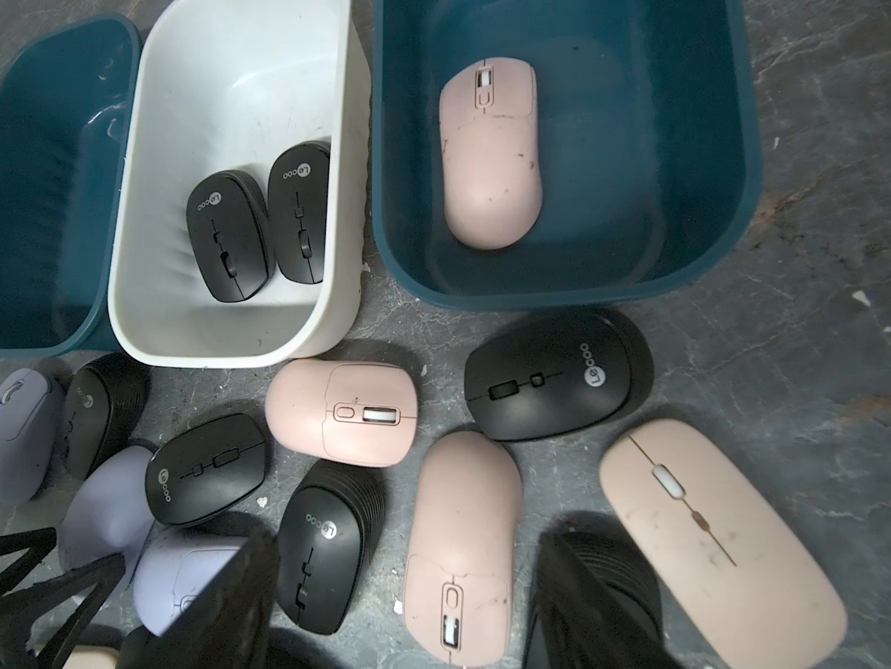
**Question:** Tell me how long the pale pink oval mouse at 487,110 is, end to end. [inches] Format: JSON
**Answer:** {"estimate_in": 4.3}

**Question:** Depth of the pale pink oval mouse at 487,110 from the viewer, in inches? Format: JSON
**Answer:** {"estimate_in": 8.4}

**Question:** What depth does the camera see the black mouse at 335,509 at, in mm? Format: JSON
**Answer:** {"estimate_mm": 216}

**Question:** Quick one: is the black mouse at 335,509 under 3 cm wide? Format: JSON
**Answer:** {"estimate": false}

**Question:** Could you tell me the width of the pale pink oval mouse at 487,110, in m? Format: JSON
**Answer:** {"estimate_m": 0.054}

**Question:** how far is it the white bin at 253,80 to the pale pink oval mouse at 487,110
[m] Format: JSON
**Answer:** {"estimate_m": 0.210}

